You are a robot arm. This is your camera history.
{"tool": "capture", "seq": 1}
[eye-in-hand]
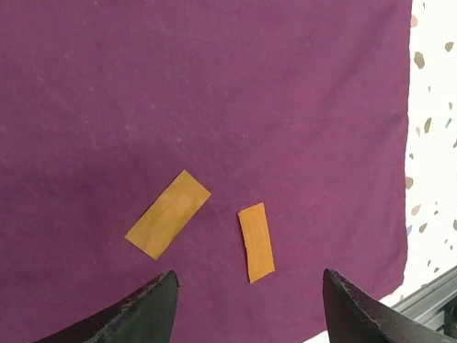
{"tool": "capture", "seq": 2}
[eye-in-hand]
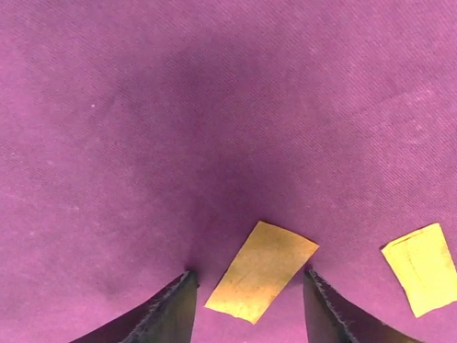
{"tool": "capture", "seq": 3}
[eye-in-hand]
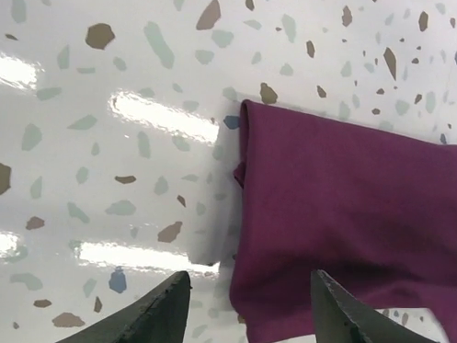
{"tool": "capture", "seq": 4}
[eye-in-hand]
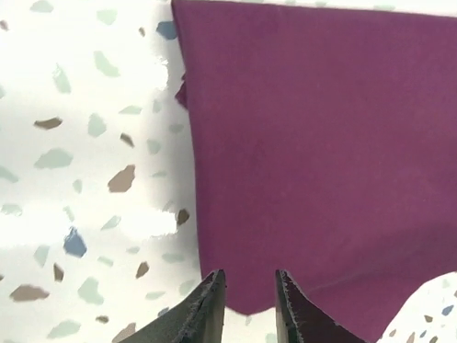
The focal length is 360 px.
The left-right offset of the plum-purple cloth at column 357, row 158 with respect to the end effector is 7.0 cm right.
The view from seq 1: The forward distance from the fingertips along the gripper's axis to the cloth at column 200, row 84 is 13.4 cm.
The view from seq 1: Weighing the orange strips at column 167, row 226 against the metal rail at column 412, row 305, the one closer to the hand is the orange strips.
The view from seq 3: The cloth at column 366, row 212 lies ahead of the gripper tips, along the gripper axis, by 14.4 cm.
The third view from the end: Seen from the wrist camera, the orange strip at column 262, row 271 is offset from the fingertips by 0.5 cm right.
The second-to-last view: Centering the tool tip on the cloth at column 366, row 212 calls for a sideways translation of 9.9 cm right.
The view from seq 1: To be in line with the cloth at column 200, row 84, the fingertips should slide 3.6 cm left.
